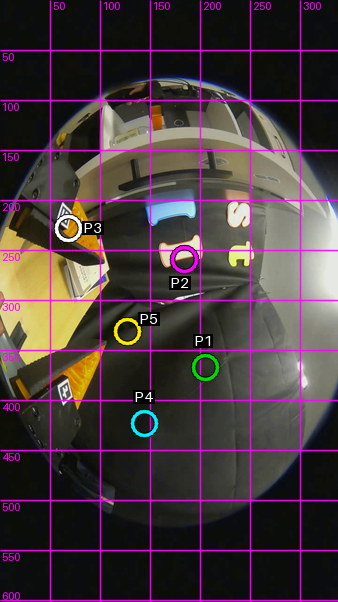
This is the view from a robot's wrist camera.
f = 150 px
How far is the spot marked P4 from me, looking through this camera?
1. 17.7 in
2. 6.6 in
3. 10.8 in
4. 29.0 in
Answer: 1. 17.7 in
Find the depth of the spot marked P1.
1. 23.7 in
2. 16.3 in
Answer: 1. 23.7 in
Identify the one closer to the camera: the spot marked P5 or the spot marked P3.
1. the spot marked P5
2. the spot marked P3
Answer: 2. the spot marked P3
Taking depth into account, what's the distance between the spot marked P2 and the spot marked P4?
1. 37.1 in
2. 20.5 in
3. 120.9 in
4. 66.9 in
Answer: 1. 37.1 in
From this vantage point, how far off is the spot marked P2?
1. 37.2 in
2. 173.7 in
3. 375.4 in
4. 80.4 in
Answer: 1. 37.2 in
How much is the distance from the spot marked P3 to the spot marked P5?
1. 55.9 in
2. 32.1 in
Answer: 2. 32.1 in
